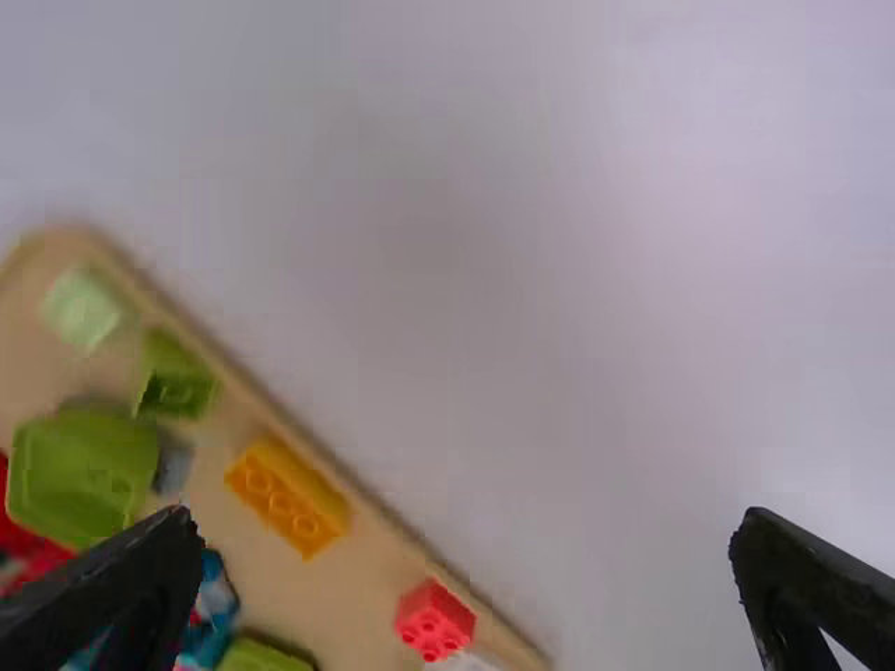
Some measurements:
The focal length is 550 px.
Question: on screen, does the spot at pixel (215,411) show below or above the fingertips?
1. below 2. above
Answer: 2

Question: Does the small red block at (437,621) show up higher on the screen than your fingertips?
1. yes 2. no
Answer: 2

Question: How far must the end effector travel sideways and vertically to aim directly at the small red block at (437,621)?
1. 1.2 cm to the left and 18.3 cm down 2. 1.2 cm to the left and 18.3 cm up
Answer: 1

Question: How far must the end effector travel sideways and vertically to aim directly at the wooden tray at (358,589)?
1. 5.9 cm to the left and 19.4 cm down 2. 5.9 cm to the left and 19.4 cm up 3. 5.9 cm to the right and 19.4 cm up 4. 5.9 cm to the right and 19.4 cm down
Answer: 1

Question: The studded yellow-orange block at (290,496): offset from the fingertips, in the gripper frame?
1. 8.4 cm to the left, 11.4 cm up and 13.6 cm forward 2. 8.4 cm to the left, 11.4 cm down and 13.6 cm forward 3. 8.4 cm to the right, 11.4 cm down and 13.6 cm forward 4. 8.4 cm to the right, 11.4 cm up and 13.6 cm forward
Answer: 2

